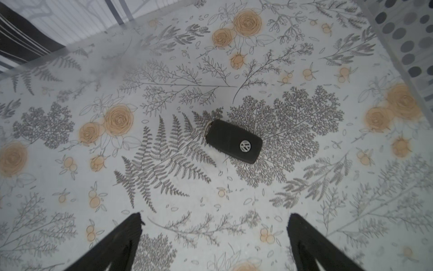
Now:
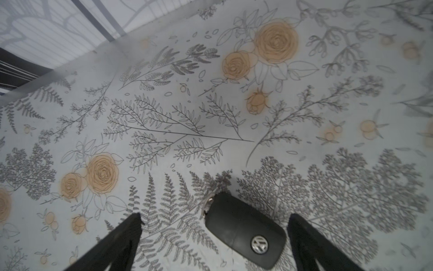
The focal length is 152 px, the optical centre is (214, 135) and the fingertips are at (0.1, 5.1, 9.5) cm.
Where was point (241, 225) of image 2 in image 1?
[232, 134]
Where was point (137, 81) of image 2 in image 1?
[148, 49]
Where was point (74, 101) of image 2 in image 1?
[92, 66]
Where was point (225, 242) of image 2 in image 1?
[221, 150]
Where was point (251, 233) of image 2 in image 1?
[239, 139]
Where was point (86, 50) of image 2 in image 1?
[98, 31]
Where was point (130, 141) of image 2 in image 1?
[143, 93]
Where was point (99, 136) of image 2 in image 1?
[115, 91]
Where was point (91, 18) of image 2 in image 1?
[109, 3]
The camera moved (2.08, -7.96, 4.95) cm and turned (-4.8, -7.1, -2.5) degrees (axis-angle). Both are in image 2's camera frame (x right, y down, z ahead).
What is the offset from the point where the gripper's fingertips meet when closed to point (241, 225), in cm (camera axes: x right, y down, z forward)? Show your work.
Match in image 1: (232, 134)
Lens distortion: small
Corrected for the turn = (232, 134) rotated by (4.8, 7.1, 2.5) degrees = (252, 122)
Parallax in y = 122 − 225 = -103 px
Pixels from centre = 122 − 135 = -13 px
Depth = (focal length × move down − pixels from centre × move ahead) ÷ parallax = (152 × (-7.96) − (-13) × 4.95) ÷ (-103) = (-1209.92 − (-64.35)) ÷ (-103) = -1145.57 ÷ (-103) = 11.1 cm
Right of the camera ≈ 2.0 cm
Down from the camera ≈ 6.1 cm
Offset = (right, down, depth) − fingertips = (2.0, 6.1, 11.1) − (0.1, 5.1, 9.5) = (1.9, 1.0, 1.6) cm
Between the fingers? maybe
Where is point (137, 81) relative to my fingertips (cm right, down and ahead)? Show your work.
Match in image 1: (148, 49)
Lens distortion: small, but non-square pixels can throw off triangulation
Estimated depth ≈ 16.4 cm
Right of the camera ≈ -8.2 cm
Down from the camera ≈ -5.4 cm
Offset = (right, down, depth) − fingertips = (-8.2, -5.4, 16.4) − (0.1, 5.1, 9.5) = (-8.3, -10.5, 6.9) cm
Between the fingers? no
